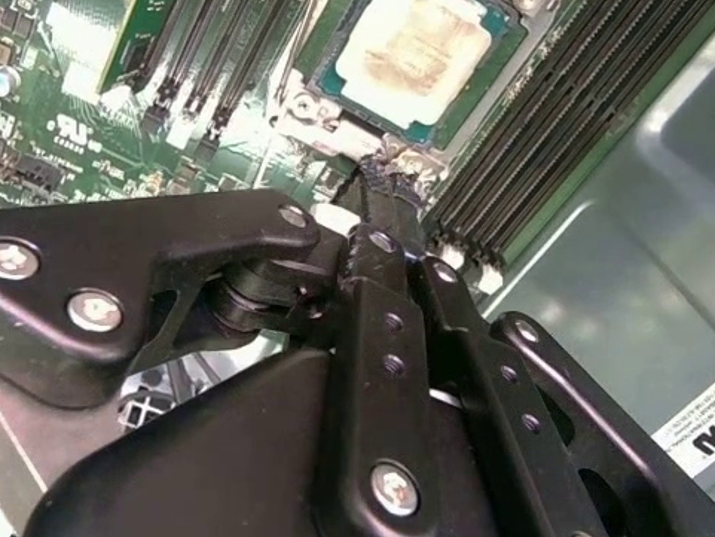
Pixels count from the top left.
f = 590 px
1. How far does the surface at (3, 195) sit from the cpu at (419, 31)?
171 mm
2. how far is the surface at (318, 344) from the surface at (326, 497) in real life
38 mm
3. Of the surface at (183, 39) and the surface at (3, 195), which sits deeper in the scene?
The surface at (3, 195)
4. I want to know how far the surface at (52, 27) is from the surface at (464, 253).
172 mm
5. The cpu at (419, 31) — depth?
193 mm
6. Tell me the distance from the viewpoint to the surface at (464, 253).
239 mm
7. Which object, the surface at (318, 344) or the surface at (52, 27), has more distance to the camera?
The surface at (52, 27)
8. At what distance from the camera does the surface at (326, 497) appear?
63 mm
